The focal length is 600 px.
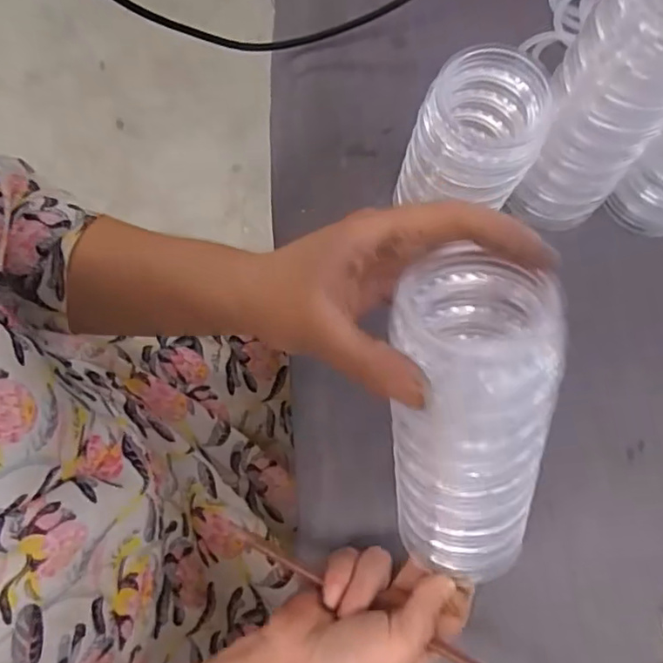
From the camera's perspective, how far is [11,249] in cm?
32.4

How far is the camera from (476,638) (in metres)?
0.364

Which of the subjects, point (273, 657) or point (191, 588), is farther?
point (191, 588)

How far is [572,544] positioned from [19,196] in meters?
0.389

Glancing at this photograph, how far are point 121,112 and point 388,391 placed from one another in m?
1.237

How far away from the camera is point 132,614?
349 mm

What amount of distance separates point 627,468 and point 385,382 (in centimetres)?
24.9

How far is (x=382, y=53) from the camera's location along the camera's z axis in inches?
18.06

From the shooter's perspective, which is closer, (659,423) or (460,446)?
(460,446)

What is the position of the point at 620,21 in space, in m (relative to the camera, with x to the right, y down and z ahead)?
(0.138, -0.149, 0.287)

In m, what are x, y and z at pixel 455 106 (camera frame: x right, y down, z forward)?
(0.071, -0.131, 0.346)

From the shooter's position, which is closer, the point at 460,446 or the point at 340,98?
the point at 460,446

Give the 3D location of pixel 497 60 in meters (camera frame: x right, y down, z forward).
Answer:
(0.087, -0.143, 0.315)

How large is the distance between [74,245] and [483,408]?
229 mm

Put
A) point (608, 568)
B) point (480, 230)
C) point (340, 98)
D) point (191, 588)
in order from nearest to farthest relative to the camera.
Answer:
point (480, 230) → point (608, 568) → point (191, 588) → point (340, 98)

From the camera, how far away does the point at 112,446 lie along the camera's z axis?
0.365 meters

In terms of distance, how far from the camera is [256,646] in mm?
302

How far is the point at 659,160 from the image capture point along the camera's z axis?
0.374 m

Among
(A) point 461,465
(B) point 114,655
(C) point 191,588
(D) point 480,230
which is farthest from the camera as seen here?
(C) point 191,588

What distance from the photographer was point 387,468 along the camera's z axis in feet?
1.224

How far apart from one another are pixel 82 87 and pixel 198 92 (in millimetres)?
285

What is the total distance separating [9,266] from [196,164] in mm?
979

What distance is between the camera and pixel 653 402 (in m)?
0.405
